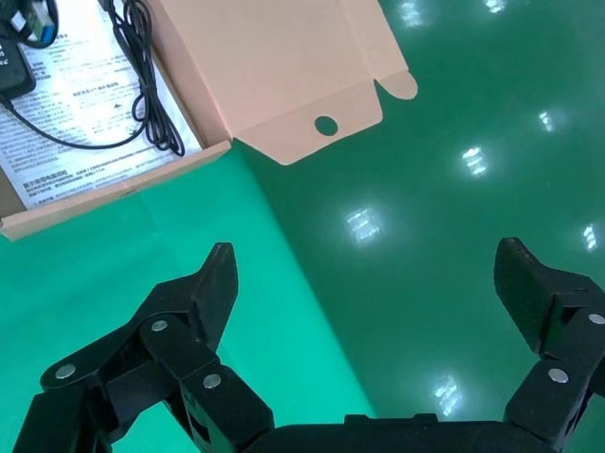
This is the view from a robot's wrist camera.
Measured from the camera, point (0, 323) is 324 millimeters away.
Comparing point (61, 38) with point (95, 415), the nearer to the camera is point (95, 415).
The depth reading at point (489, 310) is 519 millimeters.
